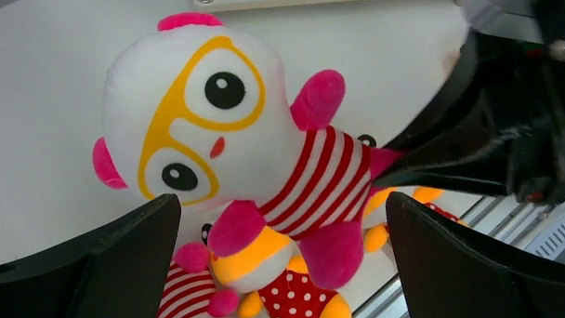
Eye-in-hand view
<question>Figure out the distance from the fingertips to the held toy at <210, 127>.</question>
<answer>6.6cm.</answer>
